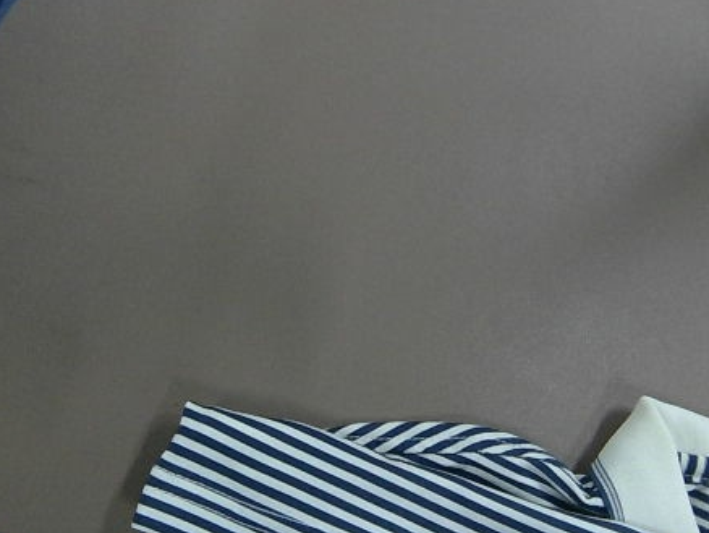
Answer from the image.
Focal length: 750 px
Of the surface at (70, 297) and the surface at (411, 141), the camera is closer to the surface at (70, 297).
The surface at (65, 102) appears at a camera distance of 11.8 inches.
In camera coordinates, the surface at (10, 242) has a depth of 10.8 inches.
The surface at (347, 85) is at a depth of 13.2 inches.
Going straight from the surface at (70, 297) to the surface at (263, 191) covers 3.4 inches.
